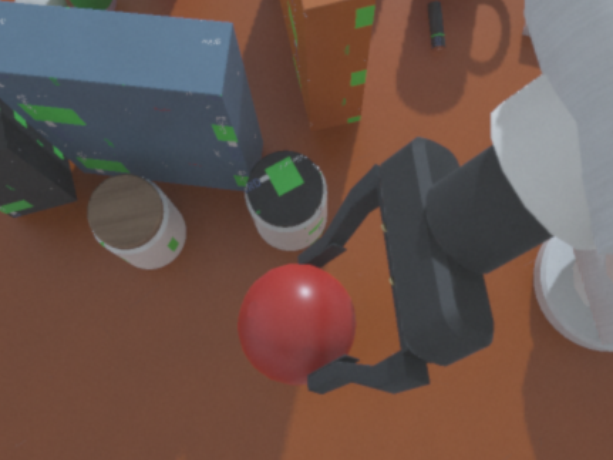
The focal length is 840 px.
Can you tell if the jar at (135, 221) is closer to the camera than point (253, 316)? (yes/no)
no

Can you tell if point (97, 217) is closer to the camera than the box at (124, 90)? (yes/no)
no

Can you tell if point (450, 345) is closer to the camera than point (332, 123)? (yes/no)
yes

